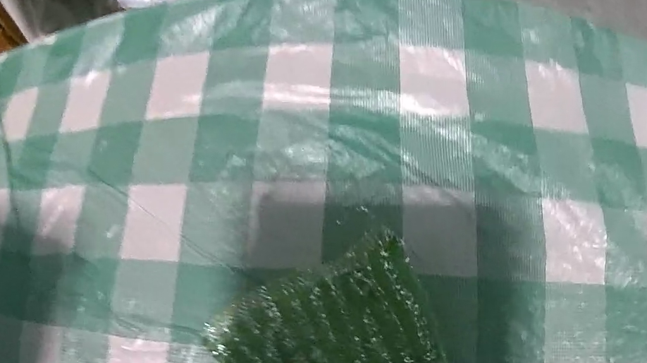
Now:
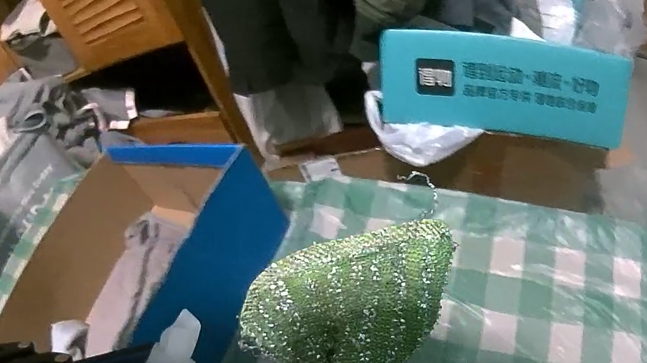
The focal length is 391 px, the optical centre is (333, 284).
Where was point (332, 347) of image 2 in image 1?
moved
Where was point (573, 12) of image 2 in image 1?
out of view
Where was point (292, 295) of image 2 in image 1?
moved
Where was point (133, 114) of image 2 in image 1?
out of view
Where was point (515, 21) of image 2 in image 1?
out of view
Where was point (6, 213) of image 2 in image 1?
out of view
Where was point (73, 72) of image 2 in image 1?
out of view
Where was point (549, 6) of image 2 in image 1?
out of view
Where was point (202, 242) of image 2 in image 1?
out of view
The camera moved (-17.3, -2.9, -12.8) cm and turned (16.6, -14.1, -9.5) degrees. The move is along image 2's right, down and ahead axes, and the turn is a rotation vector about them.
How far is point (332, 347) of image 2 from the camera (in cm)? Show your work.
Match in image 1: it moved, so can't triangulate
Depth ≈ 11.1 cm
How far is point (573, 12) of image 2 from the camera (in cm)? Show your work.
Match in image 1: out of view, so can't triangulate
Depth ≈ 35.2 cm
